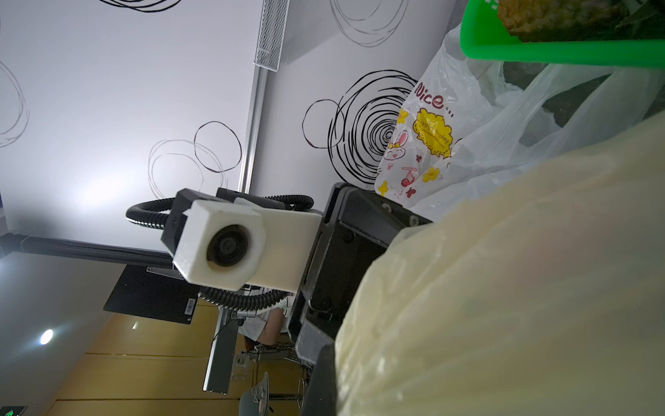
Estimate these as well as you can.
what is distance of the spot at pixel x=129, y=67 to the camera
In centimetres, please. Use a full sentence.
The spot at pixel x=129, y=67 is at a depth of 58 centimetres.
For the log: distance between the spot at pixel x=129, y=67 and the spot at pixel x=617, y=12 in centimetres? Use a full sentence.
A string stretched from the spot at pixel x=129, y=67 to the spot at pixel x=617, y=12 would measure 79 centimetres.
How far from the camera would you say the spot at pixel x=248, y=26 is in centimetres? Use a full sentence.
The spot at pixel x=248, y=26 sits 58 centimetres from the camera.
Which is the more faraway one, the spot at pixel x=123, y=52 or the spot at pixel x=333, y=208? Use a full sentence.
When the spot at pixel x=123, y=52 and the spot at pixel x=333, y=208 are compared by camera distance, the farther is the spot at pixel x=123, y=52.
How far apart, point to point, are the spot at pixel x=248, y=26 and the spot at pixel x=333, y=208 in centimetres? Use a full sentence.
The straight-line distance between the spot at pixel x=248, y=26 and the spot at pixel x=333, y=208 is 59 centimetres.
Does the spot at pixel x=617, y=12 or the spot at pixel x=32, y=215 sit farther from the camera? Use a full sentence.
Of the spot at pixel x=617, y=12 and the spot at pixel x=32, y=215, the more distant from the viewpoint is the spot at pixel x=32, y=215.
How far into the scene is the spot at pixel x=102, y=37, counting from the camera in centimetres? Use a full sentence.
The spot at pixel x=102, y=37 lies at roughly 55 centimetres from the camera.
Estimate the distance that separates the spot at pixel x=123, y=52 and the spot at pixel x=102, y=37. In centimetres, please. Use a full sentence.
Between the spot at pixel x=123, y=52 and the spot at pixel x=102, y=37, the distance is 4 centimetres.
